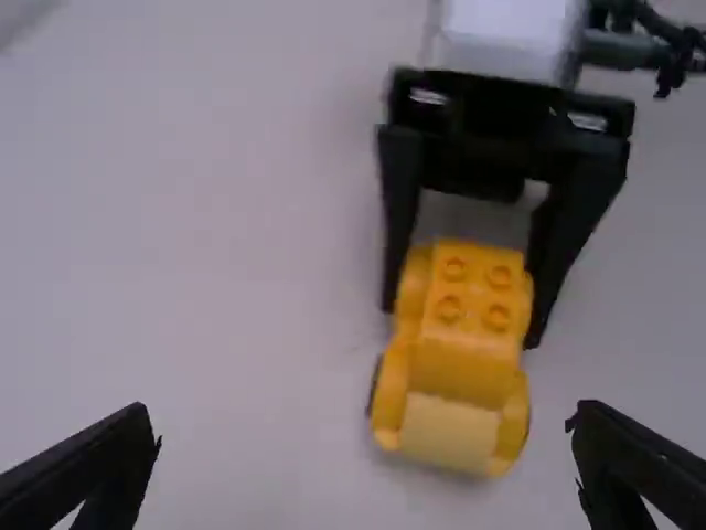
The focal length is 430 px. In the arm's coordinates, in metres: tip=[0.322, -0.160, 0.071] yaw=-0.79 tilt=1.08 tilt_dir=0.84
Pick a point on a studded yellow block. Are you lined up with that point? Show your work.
Studded yellow block: pixel (449, 407)
Where the gripper would land if it went straight down: (394, 498)
Offset right in the picture ≈ 0.025 m
Offset up in the picture ≈ 0.028 m
Picture right, in the arm's axes = (cos(yaw), sin(yaw)) = (cos(-0.79), sin(-0.79)) = (0.704, -0.710)
Picture up, in the arm's axes = (-sin(yaw), cos(yaw)) = (0.710, 0.704)
Move = offset right · picture right + offset up · picture up = 0.025 · (0.704, -0.710) + 0.028 · (0.710, 0.704) = (0.037, 0.002) m
Goal = tip + move = (0.322, -0.160) + (0.037, 0.002) = (0.359, -0.158) m
Length of the move = √(0.037² + 0.002²) = 0.037 m
Lined up (within 0.02 m)? 0.037 ≥ 0.02, so no
